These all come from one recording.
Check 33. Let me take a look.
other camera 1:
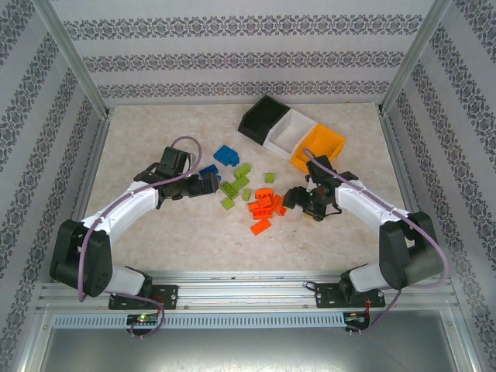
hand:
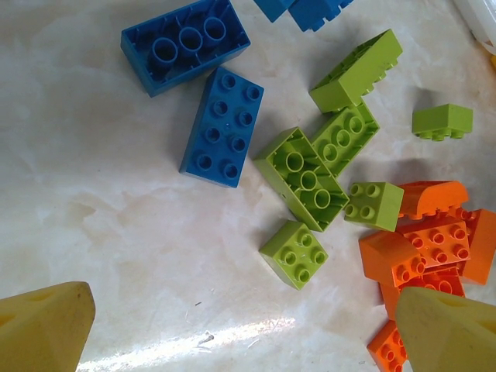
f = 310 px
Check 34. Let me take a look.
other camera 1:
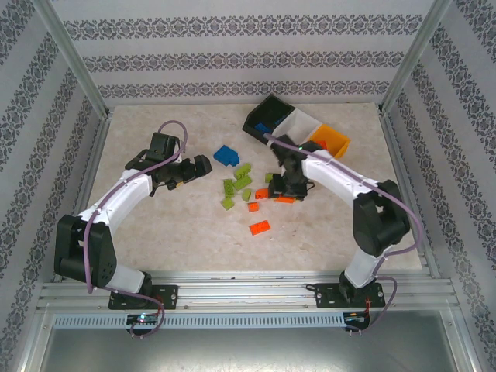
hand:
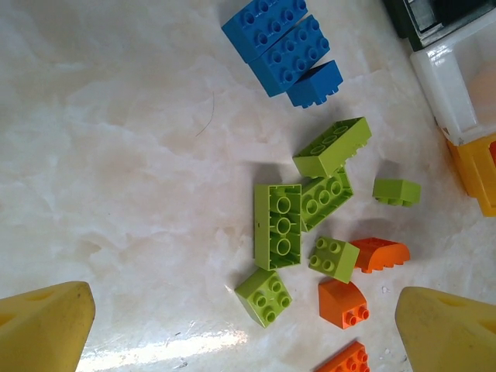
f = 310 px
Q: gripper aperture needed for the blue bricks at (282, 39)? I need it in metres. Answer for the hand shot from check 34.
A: Best guess: 0.029 meters.
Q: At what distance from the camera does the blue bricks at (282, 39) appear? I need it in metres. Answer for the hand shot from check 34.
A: Depth: 0.227 meters.
